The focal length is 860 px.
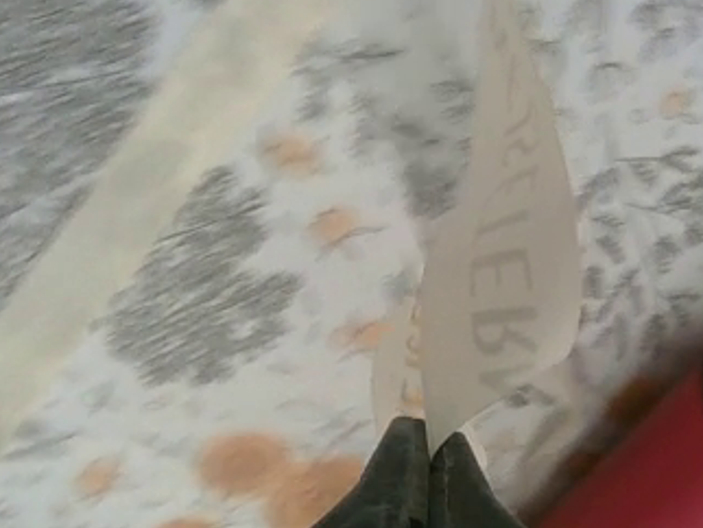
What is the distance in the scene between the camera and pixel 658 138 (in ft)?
0.96

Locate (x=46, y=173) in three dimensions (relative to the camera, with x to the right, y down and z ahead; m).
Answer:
(-0.079, -0.023, 0.234)

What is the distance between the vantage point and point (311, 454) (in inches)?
12.49

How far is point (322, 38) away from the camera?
23.9 cm

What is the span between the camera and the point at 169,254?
0.26 meters

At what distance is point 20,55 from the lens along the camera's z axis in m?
0.22

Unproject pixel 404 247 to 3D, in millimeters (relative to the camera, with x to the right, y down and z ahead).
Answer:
(18, -5, 283)

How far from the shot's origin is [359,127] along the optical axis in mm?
256

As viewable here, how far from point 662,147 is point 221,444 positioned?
0.19 metres

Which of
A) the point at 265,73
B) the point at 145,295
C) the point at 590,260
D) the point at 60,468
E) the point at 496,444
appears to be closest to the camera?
the point at 265,73

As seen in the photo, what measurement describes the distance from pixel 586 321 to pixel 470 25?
133 mm

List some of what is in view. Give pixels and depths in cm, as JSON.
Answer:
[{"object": "cream ribbon", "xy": [496, 267], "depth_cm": 12.6}]

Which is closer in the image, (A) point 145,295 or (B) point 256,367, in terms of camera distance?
(A) point 145,295

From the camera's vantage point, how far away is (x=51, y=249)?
9.65 inches

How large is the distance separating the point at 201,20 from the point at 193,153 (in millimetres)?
36

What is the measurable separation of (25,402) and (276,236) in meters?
0.09

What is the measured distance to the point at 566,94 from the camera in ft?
0.90

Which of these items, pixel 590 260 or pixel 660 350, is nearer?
pixel 590 260
